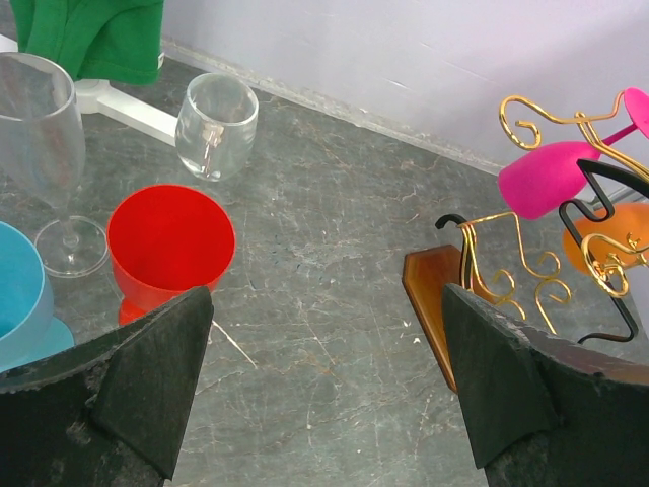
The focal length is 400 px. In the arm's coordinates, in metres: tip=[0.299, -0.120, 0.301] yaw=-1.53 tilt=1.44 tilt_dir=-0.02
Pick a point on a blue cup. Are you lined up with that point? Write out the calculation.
Blue cup: at (19, 299)
Spot straight below the gripper: (204, 408)
Gap right in the image ~ -0.155 m
Gap up in the image ~ 0.056 m
Image right, in the arm's axes = (cos(yaw), sin(yaw)) = (cos(-1.53), sin(-1.53)) = (0.041, -0.999)
Image up, in the arm's axes = (-sin(yaw), cos(yaw)) = (0.999, 0.041)
Move = gap right * image right + gap up * image up = -0.155 * (0.041, -0.999) + 0.056 * (0.999, 0.041) = (0.050, 0.157) m
Goal = tip + move = (0.299, -0.120) + (0.050, 0.157) = (0.349, 0.037) m
Length of the move = sqrt(0.050**2 + 0.157**2) = 0.165 m
Lined up (within 0.02 m)? 0.165 >= 0.02, so no
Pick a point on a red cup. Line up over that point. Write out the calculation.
Red cup: at (167, 244)
Spot straight below the gripper: (204, 408)
Gap right in the image ~ -0.062 m
Gap up in the image ~ 0.113 m
Image right, in the arm's axes = (cos(yaw), sin(yaw)) = (cos(-1.53), sin(-1.53)) = (0.041, -0.999)
Image up, in the arm's axes = (-sin(yaw), cos(yaw)) = (0.999, 0.041)
Move = gap right * image right + gap up * image up = -0.062 * (0.041, -0.999) + 0.113 * (0.999, 0.041) = (0.110, 0.067) m
Goal = tip + move = (0.299, -0.120) + (0.110, 0.067) = (0.409, -0.053) m
Length of the move = sqrt(0.110**2 + 0.067**2) = 0.129 m
Lined up already (within 0.02 m)? 0.129 >= 0.02, so no
